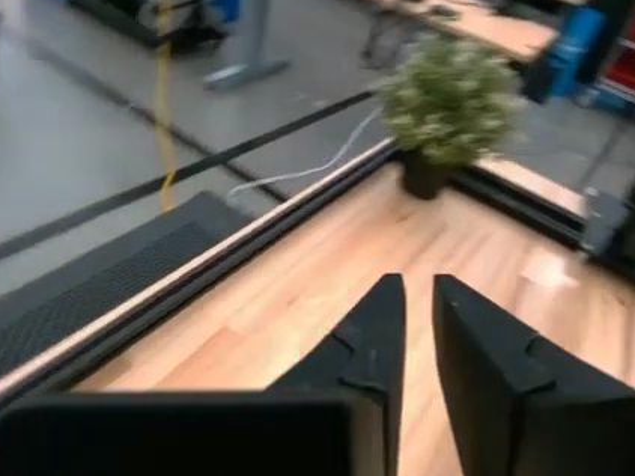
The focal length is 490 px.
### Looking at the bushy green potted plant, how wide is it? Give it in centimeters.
16.3

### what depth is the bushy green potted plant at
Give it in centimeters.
57.9

